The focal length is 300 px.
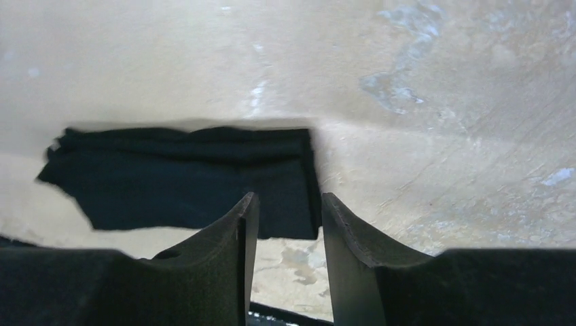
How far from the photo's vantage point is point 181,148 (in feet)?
0.712

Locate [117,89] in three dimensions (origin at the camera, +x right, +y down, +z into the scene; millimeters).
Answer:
(-130, -58, 216)

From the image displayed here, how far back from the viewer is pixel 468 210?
197 millimetres

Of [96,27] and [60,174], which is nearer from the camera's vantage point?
[96,27]

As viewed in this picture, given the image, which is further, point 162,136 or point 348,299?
point 162,136

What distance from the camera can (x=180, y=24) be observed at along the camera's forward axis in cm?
17.9

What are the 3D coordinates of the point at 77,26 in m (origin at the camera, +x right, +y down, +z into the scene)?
(-0.147, -0.096, 0.197)

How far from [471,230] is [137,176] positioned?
0.255 m

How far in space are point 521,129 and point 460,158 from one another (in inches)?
1.33

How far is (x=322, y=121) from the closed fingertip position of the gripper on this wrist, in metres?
0.063

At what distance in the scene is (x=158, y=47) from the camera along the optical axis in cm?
19.1

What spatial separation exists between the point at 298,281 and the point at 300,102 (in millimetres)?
179

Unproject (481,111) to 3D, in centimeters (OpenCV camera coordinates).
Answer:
(10.5, -3.1, 16.3)

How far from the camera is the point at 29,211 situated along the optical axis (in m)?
0.338

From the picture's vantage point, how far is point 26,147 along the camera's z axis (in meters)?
0.277

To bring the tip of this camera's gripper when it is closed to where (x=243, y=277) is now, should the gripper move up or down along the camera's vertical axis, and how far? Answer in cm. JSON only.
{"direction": "down", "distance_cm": 2.2}

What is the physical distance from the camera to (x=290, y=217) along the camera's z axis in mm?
219

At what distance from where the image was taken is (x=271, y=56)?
17.6 cm

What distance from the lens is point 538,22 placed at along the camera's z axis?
136 mm

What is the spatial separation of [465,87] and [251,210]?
0.432 feet

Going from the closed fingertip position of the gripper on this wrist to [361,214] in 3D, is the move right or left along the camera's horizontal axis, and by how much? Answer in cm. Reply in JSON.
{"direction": "right", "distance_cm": 5.3}

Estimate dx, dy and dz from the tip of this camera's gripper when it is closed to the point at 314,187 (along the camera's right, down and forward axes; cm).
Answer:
(1.6, -0.2, 6.0)

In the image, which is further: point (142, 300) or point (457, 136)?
point (457, 136)

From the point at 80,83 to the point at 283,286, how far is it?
0.247 m

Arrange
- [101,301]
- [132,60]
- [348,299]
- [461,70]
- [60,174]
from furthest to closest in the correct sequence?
1. [60,174]
2. [132,60]
3. [461,70]
4. [348,299]
5. [101,301]

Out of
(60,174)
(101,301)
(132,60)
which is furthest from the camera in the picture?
(60,174)

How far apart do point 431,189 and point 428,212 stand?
20 mm
